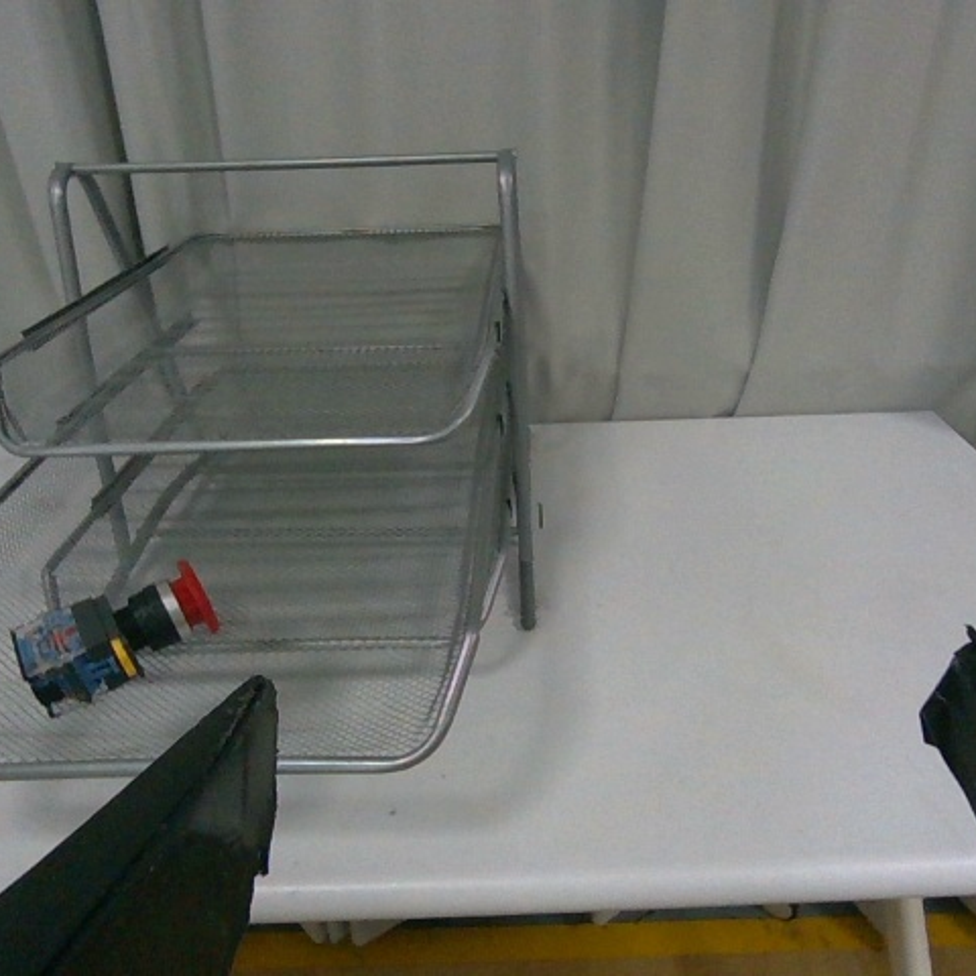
Along the line the hand is pointing, how far ahead of the fingertips does the button seen at [110, 637] lie? Tell me briefly. -> The button seen at [110, 637]: 7.5 inches.
Should the TCP slide left or right to align with the button seen at [110, 637]? Tell me briefly. -> Pretty sure it's left.
